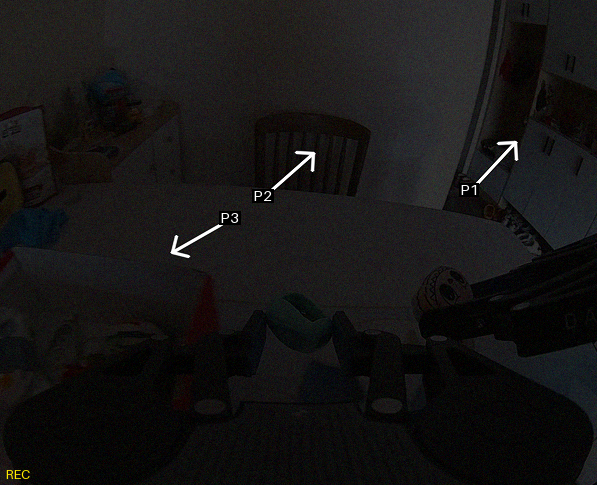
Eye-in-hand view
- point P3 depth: 43 centimeters.
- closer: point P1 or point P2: Point P2.
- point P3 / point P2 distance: 88 centimeters.
